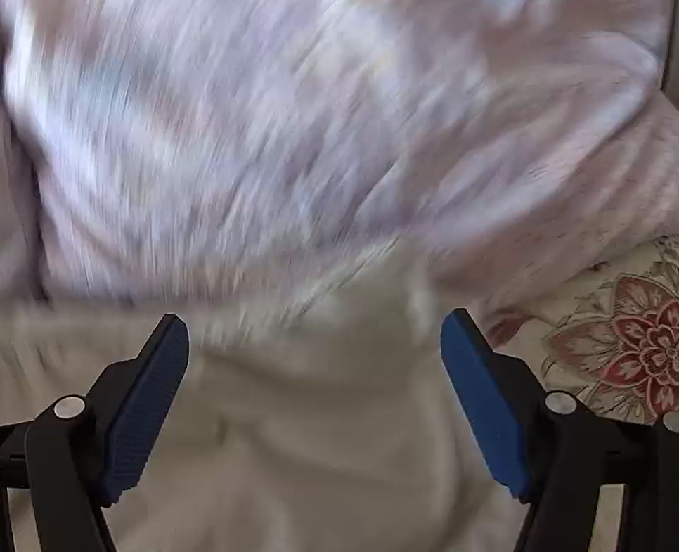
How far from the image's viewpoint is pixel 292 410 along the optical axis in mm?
255

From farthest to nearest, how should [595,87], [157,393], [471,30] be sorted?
[595,87] > [471,30] > [157,393]

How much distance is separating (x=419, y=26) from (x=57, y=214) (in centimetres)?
28.4

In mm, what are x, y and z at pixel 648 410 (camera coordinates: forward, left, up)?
(226, -205, -99)

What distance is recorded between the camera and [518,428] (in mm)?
68

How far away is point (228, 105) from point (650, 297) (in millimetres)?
339

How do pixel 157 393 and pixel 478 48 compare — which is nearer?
pixel 157 393

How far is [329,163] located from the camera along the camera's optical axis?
23.3 centimetres

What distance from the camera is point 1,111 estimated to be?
0.236m

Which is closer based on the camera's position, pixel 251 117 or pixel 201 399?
pixel 251 117

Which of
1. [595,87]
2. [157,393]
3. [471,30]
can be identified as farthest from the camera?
[595,87]

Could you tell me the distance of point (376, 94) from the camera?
0.711 ft

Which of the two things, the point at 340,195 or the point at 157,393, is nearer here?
the point at 157,393

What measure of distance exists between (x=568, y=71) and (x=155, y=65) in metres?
0.270

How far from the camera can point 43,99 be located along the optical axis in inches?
8.48

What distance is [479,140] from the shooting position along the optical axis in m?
0.233

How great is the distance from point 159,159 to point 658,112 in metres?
0.382

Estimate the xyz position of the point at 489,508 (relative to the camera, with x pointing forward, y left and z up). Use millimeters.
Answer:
(206, -83, -132)

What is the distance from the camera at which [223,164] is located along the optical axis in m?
0.232

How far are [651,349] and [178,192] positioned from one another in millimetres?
342

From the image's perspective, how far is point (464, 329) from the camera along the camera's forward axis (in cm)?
10.0

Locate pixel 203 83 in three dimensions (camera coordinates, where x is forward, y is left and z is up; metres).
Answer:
(0.218, 0.077, 0.107)

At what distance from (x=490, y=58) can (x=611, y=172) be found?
0.123m
